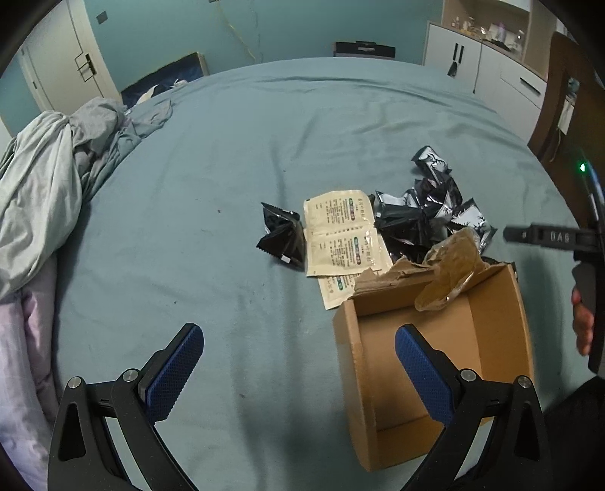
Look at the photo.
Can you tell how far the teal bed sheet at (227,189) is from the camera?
~0.306 m.

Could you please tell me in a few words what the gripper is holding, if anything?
Nothing; the jaws are open.

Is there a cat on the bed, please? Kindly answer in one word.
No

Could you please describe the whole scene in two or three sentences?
A bed with a blue-green sheet fills most of the view, with an open cardboard box, cream-coloured printed packets and shiny black wrapped items on it. Rumpled bedding lies along the left side, and a person's hand is partly visible at the right edge beside a dark device. Behind the bed are a teal wall, a white door and white cabinets.

